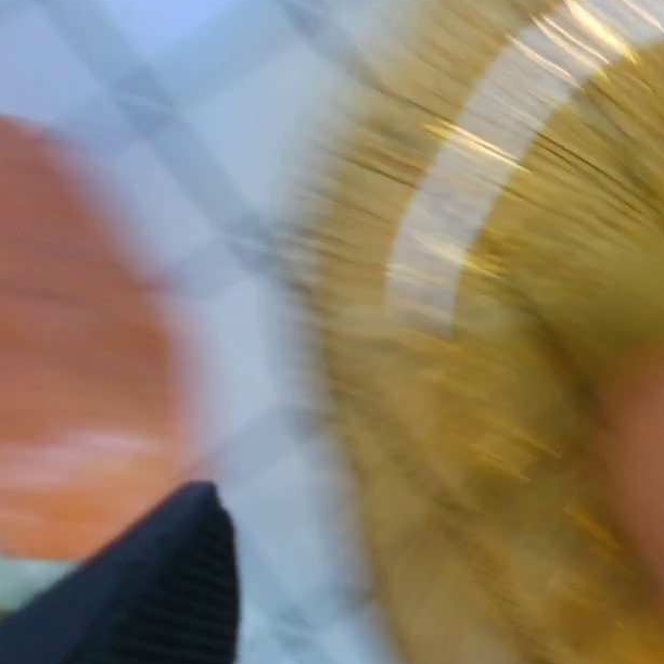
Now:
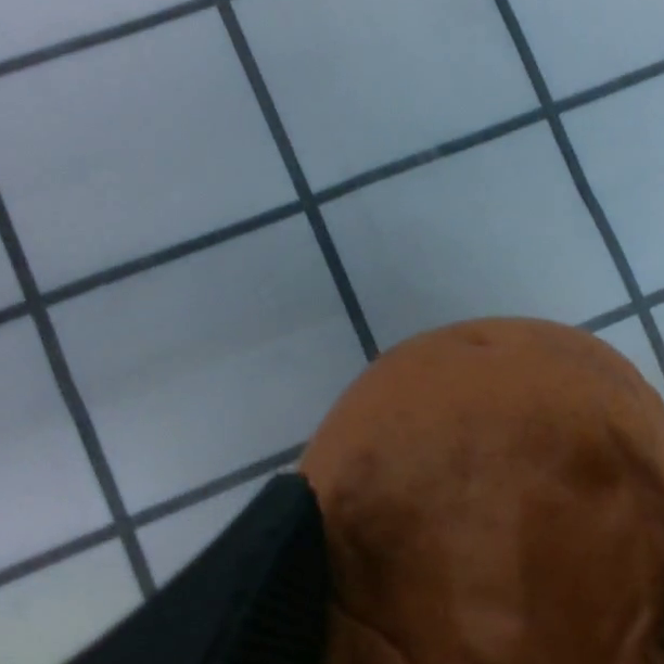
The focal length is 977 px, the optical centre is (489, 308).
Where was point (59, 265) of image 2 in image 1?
out of view
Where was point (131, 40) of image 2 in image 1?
out of view
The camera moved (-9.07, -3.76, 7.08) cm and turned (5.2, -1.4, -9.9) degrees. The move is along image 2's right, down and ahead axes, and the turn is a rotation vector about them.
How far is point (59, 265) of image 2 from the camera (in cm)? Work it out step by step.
Same point in image 1: out of view, so can't triangulate
Depth by eye: about 16.4 cm
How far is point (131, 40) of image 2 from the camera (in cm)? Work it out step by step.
Same point in image 1: out of view, so can't triangulate
Depth by eye: about 17.1 cm
